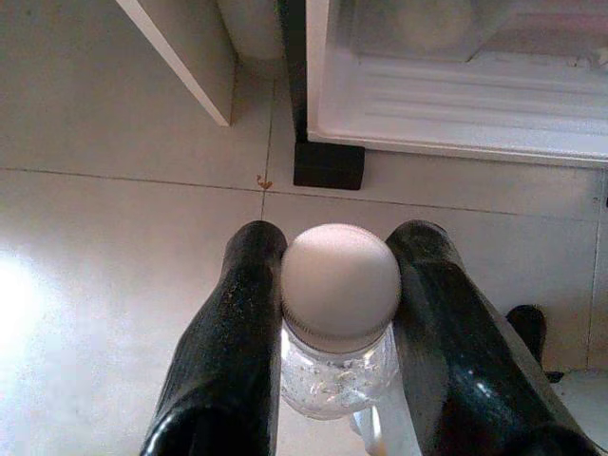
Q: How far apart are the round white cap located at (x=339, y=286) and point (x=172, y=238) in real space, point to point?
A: Around 63.4 cm, point to point.
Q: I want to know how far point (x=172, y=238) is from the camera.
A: 66.7 cm, roughly.
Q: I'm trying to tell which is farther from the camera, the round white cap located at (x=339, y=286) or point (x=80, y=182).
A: The more distant is point (x=80, y=182).
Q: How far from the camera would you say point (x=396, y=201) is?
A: The camera is 65.8 cm from point (x=396, y=201).
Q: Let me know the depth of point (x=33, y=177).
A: 67.4 cm.
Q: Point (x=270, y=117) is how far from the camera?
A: 66.3 cm, roughly.
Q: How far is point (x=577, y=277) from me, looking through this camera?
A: It's about 66.0 cm away.
